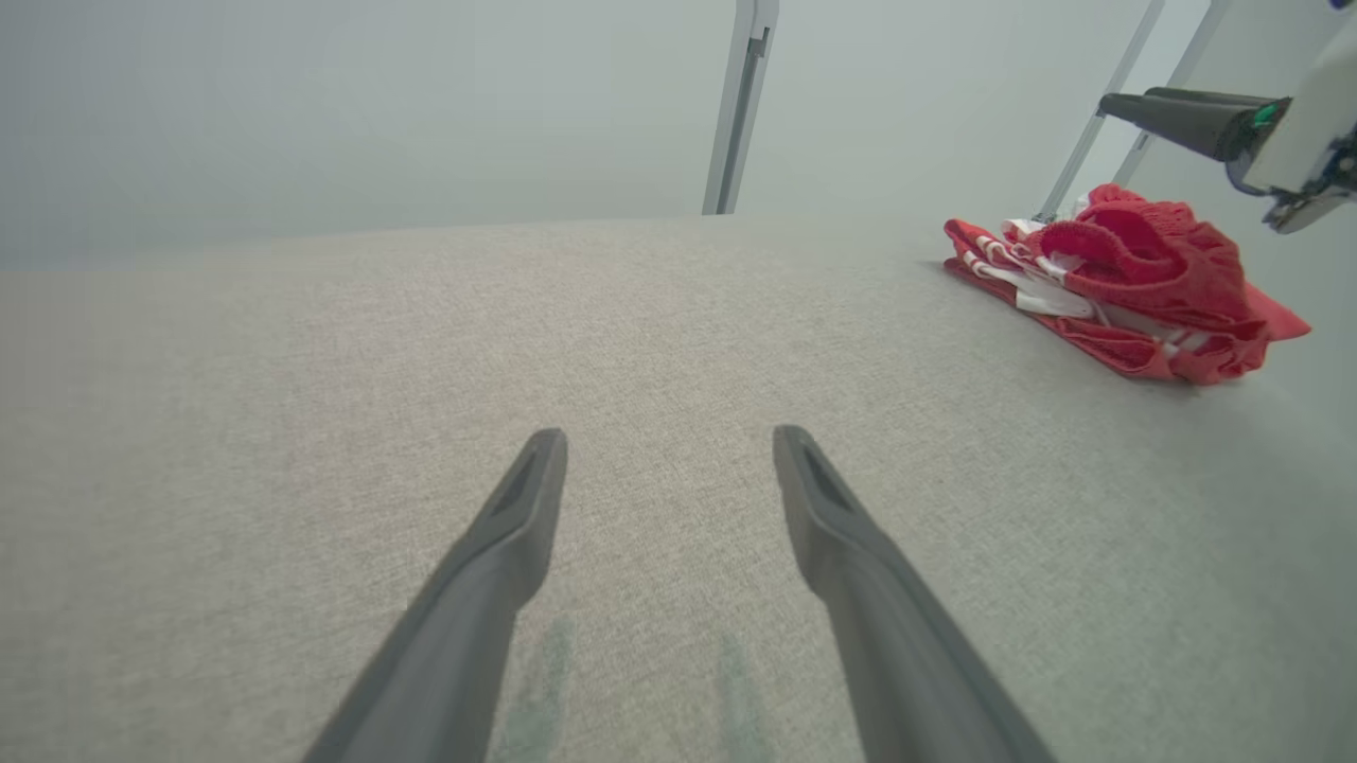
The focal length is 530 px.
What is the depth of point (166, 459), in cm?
16.1
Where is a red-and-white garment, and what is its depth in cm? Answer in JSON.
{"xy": [1145, 266], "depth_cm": 30.5}
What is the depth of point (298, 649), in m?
0.12
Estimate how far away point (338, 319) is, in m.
0.23
